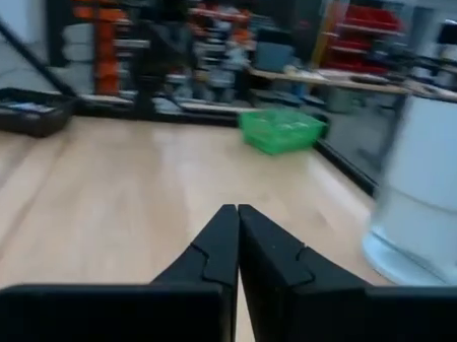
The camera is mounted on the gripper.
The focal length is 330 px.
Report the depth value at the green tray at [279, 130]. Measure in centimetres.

61.8 centimetres

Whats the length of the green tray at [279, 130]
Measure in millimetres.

171 millimetres

